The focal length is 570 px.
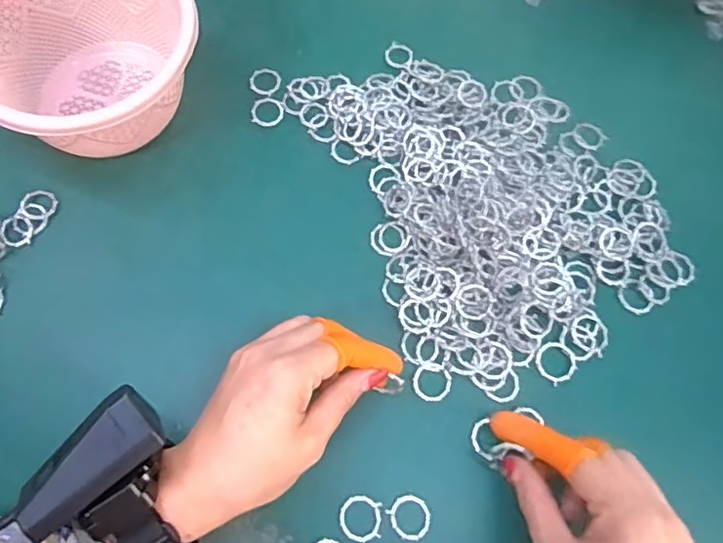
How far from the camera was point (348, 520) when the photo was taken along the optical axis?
344 millimetres

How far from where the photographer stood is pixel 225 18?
0.442 meters

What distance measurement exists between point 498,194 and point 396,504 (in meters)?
0.206

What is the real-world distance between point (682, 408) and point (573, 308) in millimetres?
101

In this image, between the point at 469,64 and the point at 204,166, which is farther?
the point at 469,64

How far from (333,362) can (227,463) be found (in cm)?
7.2

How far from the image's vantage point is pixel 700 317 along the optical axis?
416mm

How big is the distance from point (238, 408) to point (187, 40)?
0.222 metres

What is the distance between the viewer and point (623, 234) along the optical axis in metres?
0.406

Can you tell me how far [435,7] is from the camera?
0.469m

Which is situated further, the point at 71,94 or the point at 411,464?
the point at 71,94

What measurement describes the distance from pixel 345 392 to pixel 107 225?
20.4cm

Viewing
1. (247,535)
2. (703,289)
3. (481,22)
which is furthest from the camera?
(481,22)

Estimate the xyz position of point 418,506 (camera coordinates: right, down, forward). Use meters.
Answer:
(0.031, 0.134, 0.351)

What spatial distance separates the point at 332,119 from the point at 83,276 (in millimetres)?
208

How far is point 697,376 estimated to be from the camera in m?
0.415

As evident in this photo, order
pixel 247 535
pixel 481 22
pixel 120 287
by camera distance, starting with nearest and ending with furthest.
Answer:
pixel 247 535
pixel 120 287
pixel 481 22

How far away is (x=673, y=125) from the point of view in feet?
1.519

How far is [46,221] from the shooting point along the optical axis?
14.74 inches

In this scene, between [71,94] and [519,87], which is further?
[519,87]

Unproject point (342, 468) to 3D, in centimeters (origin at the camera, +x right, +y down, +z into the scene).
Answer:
(-1.3, 11.5, 35.2)

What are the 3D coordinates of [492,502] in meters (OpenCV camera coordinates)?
(0.075, 0.134, 0.361)

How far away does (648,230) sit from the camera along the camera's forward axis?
0.416m
